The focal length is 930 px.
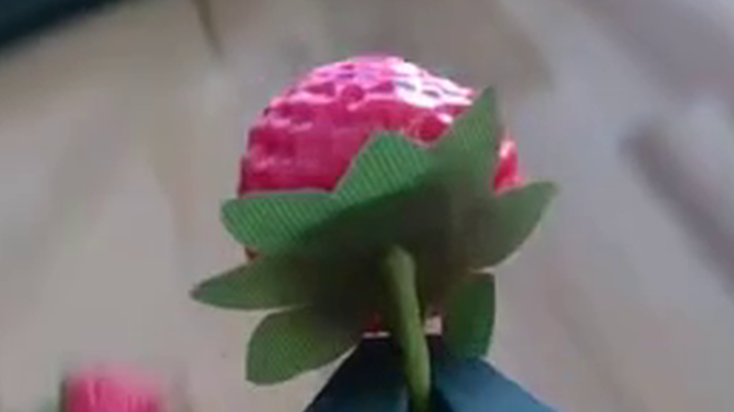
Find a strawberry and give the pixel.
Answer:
(371,157)

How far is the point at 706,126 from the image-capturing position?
0.367 meters

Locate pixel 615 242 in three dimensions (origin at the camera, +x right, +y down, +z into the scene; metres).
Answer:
(0.091, 0.014, 0.342)

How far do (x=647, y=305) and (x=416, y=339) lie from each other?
246mm

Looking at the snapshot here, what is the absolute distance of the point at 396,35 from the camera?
43.7 cm

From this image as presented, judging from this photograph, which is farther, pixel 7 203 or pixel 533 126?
pixel 7 203

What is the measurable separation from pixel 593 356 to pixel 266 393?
0.116 meters

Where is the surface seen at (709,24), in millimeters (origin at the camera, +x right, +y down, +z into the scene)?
(147, -78, 400)

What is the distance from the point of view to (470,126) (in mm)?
103

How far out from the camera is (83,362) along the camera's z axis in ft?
1.167

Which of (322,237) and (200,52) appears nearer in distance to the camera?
(322,237)

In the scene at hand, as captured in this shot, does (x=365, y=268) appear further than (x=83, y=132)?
No

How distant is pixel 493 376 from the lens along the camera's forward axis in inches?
3.63

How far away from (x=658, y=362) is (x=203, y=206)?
19.4 centimetres

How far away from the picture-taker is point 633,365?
31.2 centimetres

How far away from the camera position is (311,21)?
1.492ft

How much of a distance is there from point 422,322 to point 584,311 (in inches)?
9.24

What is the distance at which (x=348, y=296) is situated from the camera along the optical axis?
0.106 m
